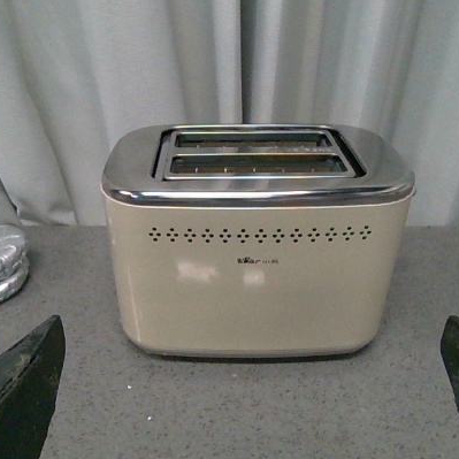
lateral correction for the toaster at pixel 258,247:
right
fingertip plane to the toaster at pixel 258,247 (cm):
21.8
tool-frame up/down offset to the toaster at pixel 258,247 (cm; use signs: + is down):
12.0
